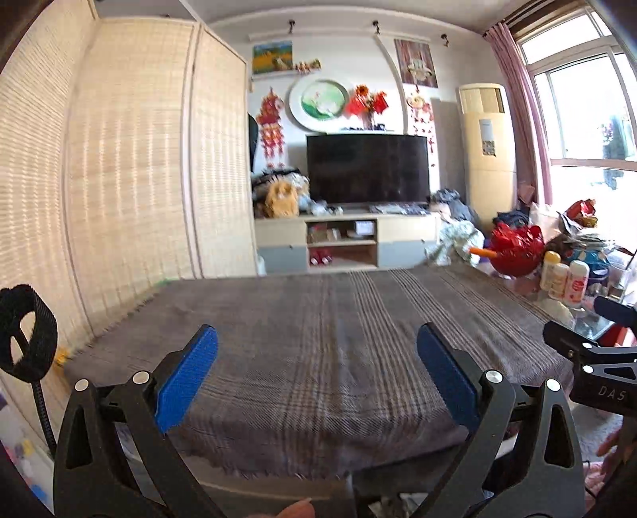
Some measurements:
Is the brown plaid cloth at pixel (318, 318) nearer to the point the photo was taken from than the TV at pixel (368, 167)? Yes.
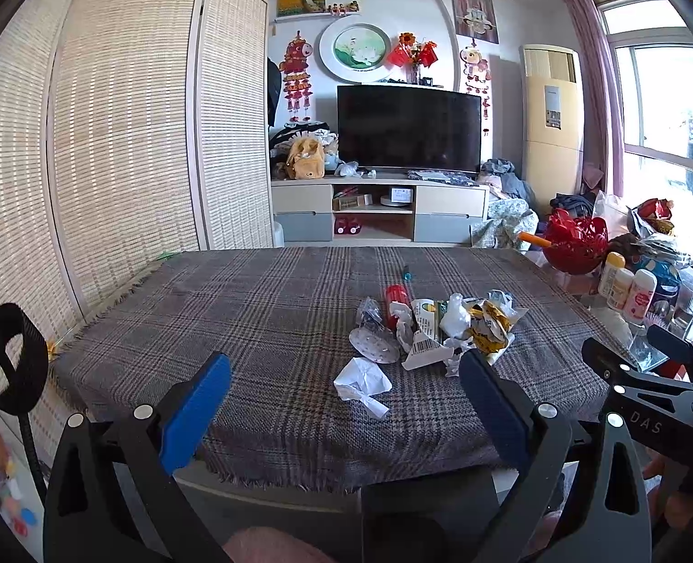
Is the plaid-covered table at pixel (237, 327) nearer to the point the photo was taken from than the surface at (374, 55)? Yes.
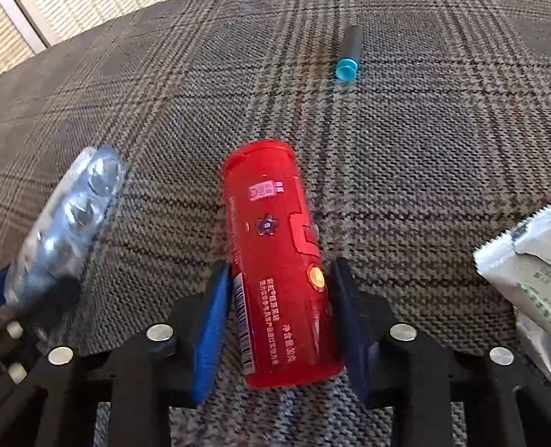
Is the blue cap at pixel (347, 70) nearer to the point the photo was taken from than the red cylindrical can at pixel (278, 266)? No.
